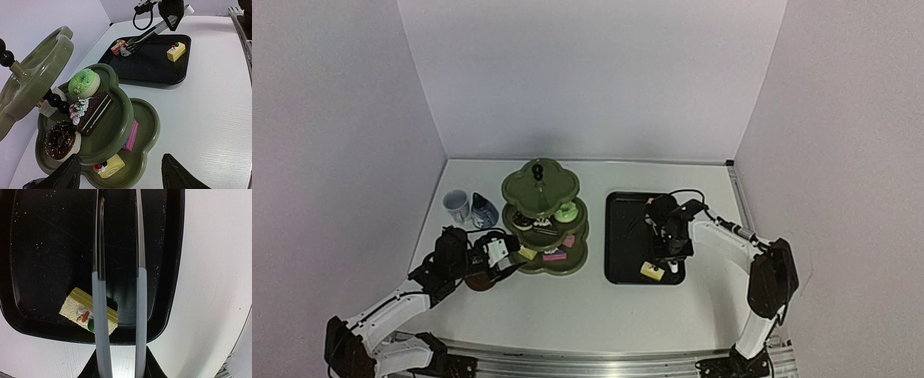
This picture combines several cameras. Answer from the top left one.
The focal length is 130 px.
planar end effector move to the yellow cake located at column 175, row 52 ... Right 165 millimetres, then up 37 millimetres.
fingertip distance (the stand located at column 118, row 106) ... 118 millimetres.
